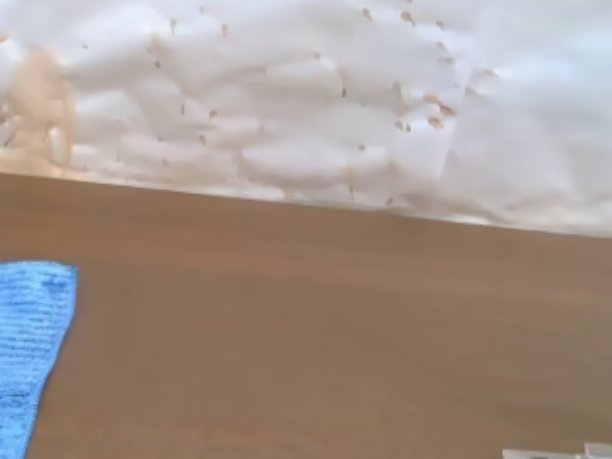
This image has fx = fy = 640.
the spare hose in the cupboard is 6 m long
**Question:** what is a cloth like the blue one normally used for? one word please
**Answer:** cleaning

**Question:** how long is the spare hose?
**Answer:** 6 m long

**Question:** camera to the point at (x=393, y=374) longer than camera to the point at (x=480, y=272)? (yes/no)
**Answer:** no

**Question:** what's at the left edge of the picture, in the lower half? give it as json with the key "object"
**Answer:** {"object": "cloth"}

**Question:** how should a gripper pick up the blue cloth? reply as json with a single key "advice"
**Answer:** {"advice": "pinch a fold or an edge of the fabric and lift gently, since it's soft and will droop"}

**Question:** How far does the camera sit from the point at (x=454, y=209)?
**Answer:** 26.8 inches

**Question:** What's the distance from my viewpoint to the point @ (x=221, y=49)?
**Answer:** 22.5 inches

